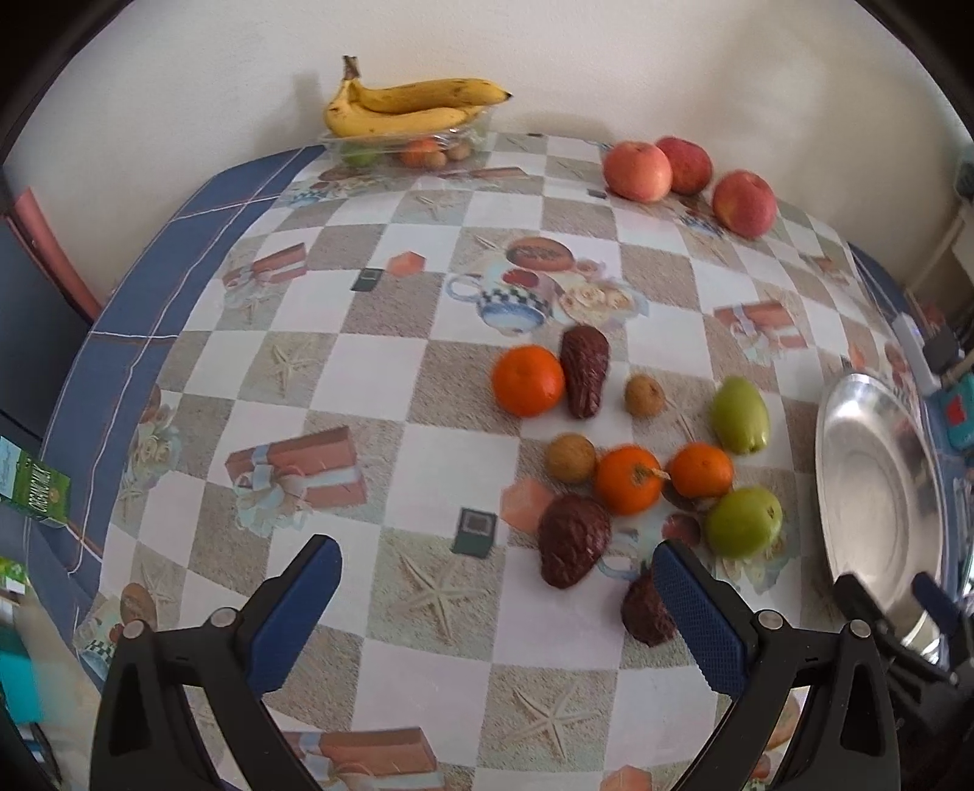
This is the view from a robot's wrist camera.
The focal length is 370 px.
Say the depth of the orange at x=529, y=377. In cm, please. 19.3 cm
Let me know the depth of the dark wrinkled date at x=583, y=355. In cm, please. 20.2 cm
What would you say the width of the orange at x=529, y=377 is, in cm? 3.9 cm
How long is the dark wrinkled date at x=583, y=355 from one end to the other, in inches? 2.1 in
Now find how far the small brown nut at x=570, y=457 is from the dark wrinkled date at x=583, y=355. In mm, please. 58 mm
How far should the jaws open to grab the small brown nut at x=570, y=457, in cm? 2.6 cm
